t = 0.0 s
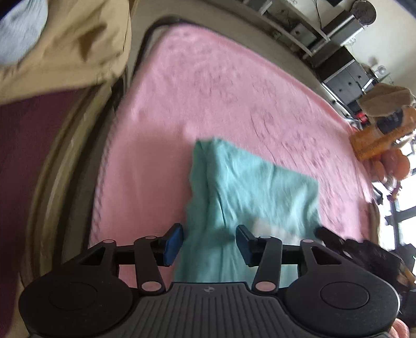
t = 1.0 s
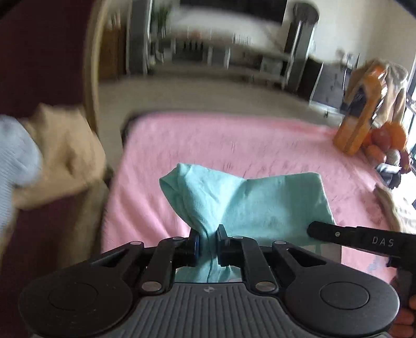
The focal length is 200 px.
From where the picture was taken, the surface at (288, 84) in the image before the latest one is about 0.40 m away.
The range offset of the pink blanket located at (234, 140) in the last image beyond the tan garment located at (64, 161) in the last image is 0.22 m.
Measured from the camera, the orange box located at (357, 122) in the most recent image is 0.42 m away.
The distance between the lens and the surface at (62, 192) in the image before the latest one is 0.12 m.
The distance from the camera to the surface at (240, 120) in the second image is 0.51 m.
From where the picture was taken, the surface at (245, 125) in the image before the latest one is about 0.26 m away.
